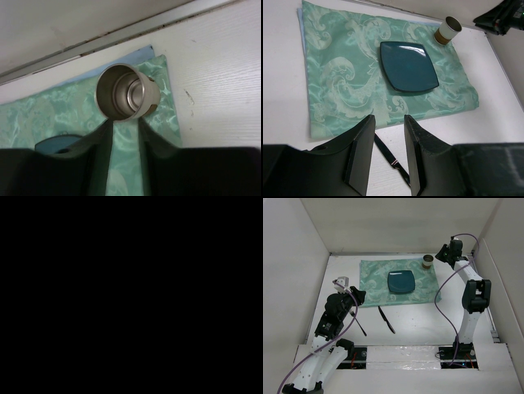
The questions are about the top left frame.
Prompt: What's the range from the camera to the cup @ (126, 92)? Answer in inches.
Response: 10.8 in.

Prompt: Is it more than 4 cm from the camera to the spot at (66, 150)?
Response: Yes.

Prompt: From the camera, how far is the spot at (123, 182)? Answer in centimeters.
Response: 28.9 cm.

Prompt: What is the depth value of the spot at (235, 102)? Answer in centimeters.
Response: 21.9 cm.

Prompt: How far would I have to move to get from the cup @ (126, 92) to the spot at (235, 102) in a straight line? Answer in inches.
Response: 6.3 in.

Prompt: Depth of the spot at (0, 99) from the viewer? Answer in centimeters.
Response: 51.1 cm.

